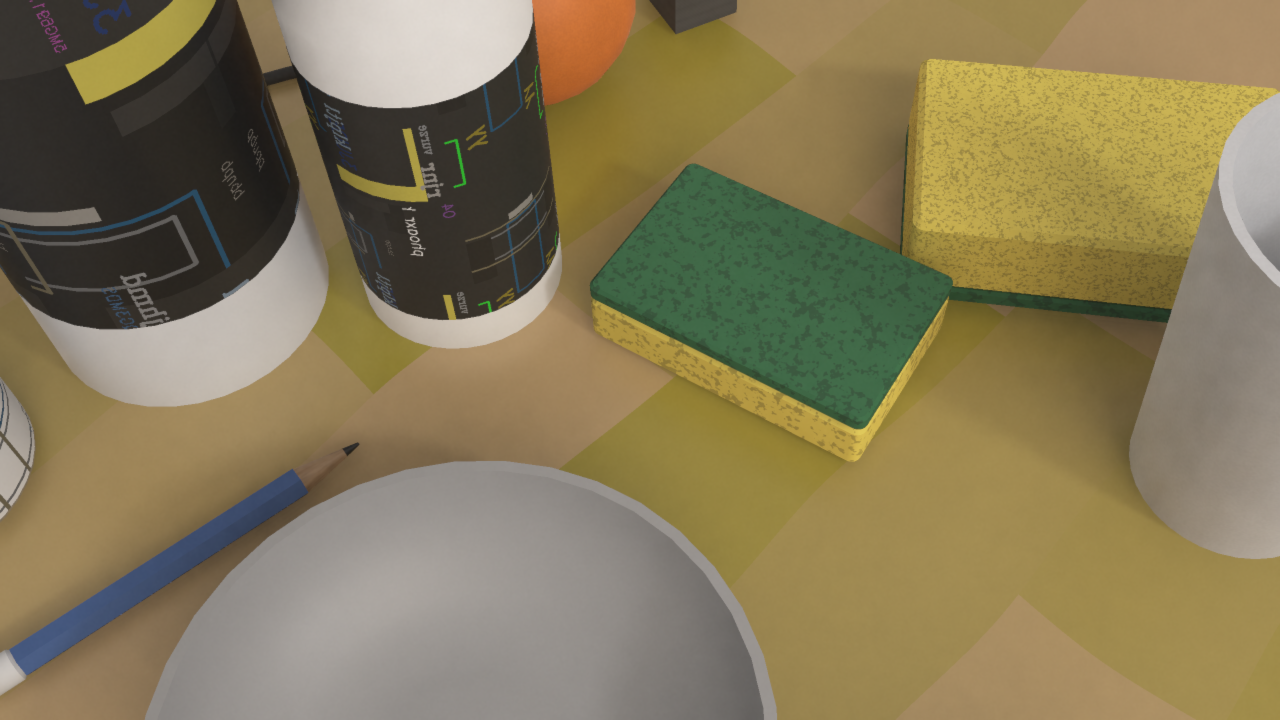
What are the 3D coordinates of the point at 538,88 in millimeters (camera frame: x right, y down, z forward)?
(-28, -74, 352)

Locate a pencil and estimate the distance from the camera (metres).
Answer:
(162, 569), 0.353 metres

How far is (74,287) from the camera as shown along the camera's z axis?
13.61 inches

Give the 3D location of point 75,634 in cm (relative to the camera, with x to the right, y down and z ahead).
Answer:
(-15.1, 7.3, 34.5)

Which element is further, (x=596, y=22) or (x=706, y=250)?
(x=596, y=22)

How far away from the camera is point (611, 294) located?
15.09 inches

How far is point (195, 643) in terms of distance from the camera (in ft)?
1.021

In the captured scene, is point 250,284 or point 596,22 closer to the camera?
point 250,284

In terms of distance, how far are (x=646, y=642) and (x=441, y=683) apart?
0.055 m

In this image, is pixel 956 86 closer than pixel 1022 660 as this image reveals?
No

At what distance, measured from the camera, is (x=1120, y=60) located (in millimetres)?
470

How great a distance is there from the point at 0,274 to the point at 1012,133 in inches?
12.99

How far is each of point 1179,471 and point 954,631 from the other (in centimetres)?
7.3

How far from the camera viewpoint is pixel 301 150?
1.491ft

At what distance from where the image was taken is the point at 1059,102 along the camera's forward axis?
0.410m

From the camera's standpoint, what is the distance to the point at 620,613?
0.338 metres

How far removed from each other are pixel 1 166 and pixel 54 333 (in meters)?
0.080

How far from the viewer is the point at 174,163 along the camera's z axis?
32.4cm
